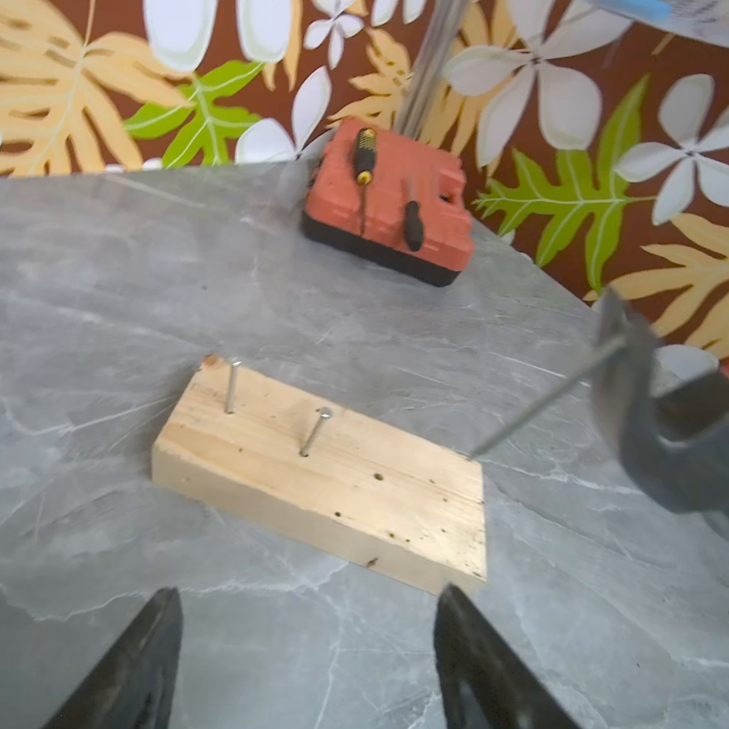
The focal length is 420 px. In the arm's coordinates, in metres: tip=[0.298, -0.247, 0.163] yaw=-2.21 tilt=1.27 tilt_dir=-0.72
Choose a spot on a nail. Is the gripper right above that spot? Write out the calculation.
Nail: at (323, 418)
Going straight down, the gripper lands at: (223, 727)
Offset right in the picture: about 0.029 m
Offset up in the picture: about 0.117 m
Picture right, in the arm's axes = (cos(yaw), sin(yaw)) = (cos(-2.21), sin(-2.21)) = (-0.597, -0.803)
Picture up, in the arm's axes = (-sin(yaw), cos(yaw)) = (0.803, -0.597)
Move = offset right * picture right + offset up * picture up = 0.029 * (-0.597, -0.803) + 0.117 * (0.803, -0.597) = (0.077, -0.093) m
Target = tip + move = (0.298, -0.247) + (0.077, -0.093) = (0.375, -0.340) m
Length of the move = sqrt(0.077^2 + (-0.093)^2) = 0.121 m
Lined up (within 0.02 m)? 0.121 >= 0.02, so no
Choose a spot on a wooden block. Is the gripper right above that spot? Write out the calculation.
Wooden block: at (382, 499)
Going straight down, the gripper lands at: (223, 727)
Offset right in the picture: about 0.075 m
Offset up in the picture: about 0.098 m
Picture right, in the arm's axes = (cos(yaw), sin(yaw)) = (cos(-2.21), sin(-2.21)) = (-0.597, -0.803)
Picture up, in the arm's axes = (-sin(yaw), cos(yaw)) = (0.803, -0.597)
Move = offset right * picture right + offset up * picture up = 0.075 * (-0.597, -0.803) + 0.098 * (0.803, -0.597) = (0.034, -0.119) m
Target = tip + move = (0.298, -0.247) + (0.034, -0.119) = (0.332, -0.366) m
Length of the move = sqrt(0.034^2 + (-0.119)^2) = 0.124 m
Lined up (within 0.02 m)? 0.124 >= 0.02, so no
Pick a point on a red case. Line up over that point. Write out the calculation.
Red case: at (436, 263)
Going straight down, the gripper lands at: (223, 727)
Offset right in the picture: about 0.179 m
Offset up in the picture: about 0.386 m
Picture right, in the arm's axes = (cos(yaw), sin(yaw)) = (cos(-2.21), sin(-2.21)) = (-0.597, -0.803)
Picture up, in the arm's axes = (-sin(yaw), cos(yaw)) = (0.803, -0.597)
Move = offset right * picture right + offset up * picture up = 0.179 * (-0.597, -0.803) + 0.386 * (0.803, -0.597) = (0.203, -0.374) m
Target = tip + move = (0.298, -0.247) + (0.203, -0.374) = (0.501, -0.621) m
Length of the move = sqrt(0.203^2 + (-0.374)^2) = 0.426 m
Lined up before the move (within 0.02 m)? 0.426 >= 0.02, so no
